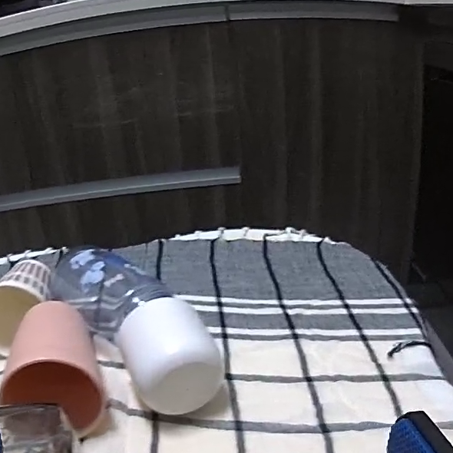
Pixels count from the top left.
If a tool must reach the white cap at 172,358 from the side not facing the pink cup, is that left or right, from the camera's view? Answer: right
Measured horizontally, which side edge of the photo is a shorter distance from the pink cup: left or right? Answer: left
